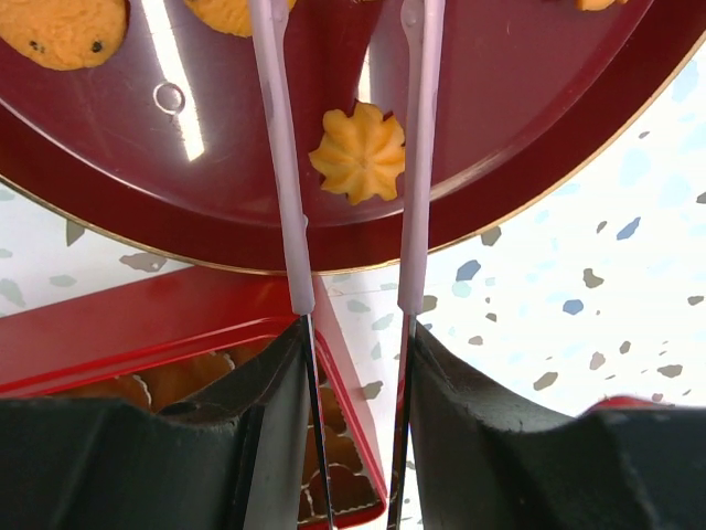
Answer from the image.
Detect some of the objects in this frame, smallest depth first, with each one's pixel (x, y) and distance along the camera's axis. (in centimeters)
1. round orange cookie: [54, 34]; 14.1 cm
2. dark red round tray: [162, 146]; 17.4 cm
3. orange flower-shaped cookie: [361, 157]; 17.8 cm
4. red object: [134, 327]; 18.7 cm

